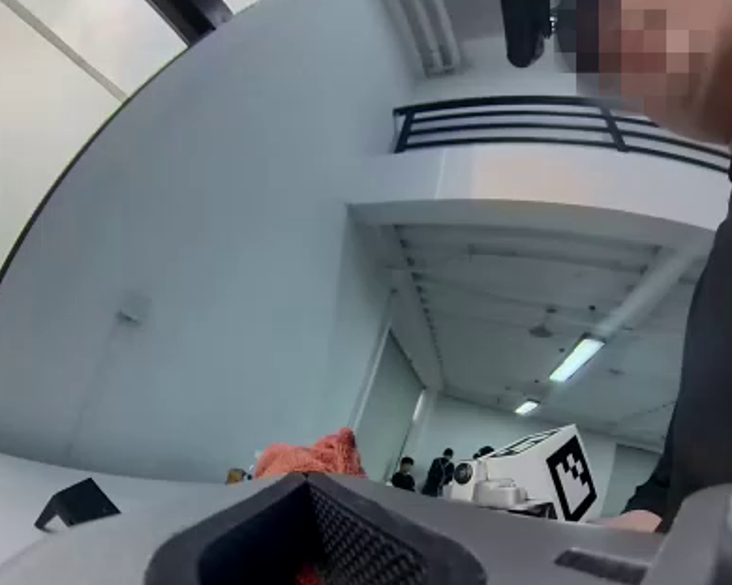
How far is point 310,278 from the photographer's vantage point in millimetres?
1372

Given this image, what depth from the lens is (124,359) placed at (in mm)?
609

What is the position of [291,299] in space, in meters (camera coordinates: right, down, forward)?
(-0.334, 0.026, 1.259)

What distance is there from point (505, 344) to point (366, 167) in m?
2.23

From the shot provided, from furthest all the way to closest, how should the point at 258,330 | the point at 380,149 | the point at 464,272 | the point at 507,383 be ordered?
the point at 507,383
the point at 464,272
the point at 380,149
the point at 258,330

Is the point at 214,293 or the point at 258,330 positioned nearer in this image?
the point at 214,293

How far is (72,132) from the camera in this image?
23.48 inches

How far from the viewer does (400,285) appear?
2328 mm

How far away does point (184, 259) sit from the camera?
2.563 feet

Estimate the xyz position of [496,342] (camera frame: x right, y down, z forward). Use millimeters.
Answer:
(1362, 482, 2882)

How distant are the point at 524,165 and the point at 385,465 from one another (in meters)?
3.68

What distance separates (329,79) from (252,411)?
172.9 centimetres

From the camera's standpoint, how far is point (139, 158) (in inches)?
24.47

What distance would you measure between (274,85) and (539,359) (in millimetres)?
3263

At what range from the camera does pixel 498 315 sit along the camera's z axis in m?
2.52

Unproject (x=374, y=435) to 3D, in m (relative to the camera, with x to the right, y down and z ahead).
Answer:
(0.140, 1.581, 2.917)

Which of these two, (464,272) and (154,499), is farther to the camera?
(464,272)

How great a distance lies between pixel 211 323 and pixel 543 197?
1496mm

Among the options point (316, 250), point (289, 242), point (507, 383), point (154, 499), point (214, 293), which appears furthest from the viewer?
point (507, 383)

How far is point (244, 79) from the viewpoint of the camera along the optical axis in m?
0.91

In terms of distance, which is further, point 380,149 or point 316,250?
point 380,149

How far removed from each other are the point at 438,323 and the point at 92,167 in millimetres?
2938

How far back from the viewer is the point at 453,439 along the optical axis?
4.24 metres
